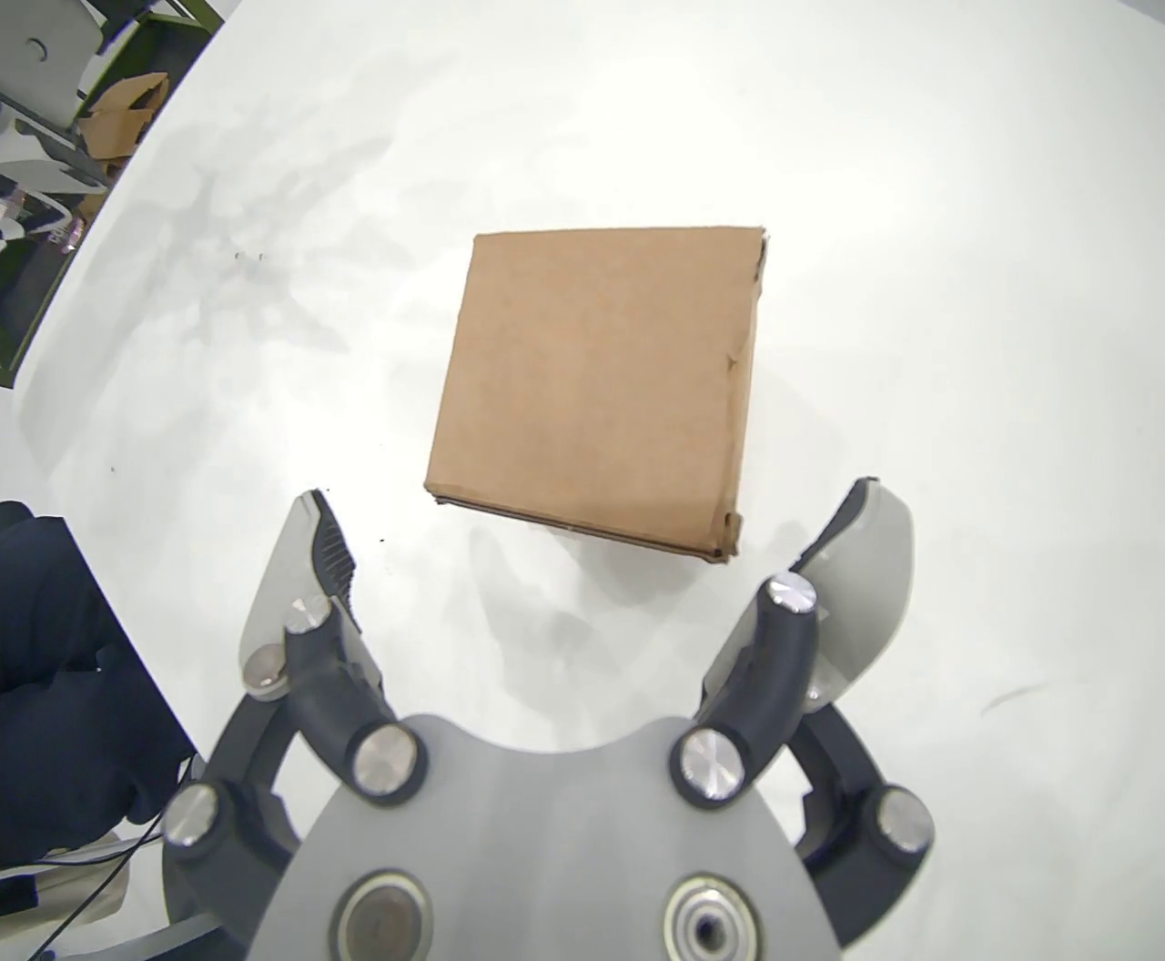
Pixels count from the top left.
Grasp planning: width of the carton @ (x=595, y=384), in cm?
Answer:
~8.4 centimetres
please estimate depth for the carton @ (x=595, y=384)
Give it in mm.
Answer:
~115 millimetres
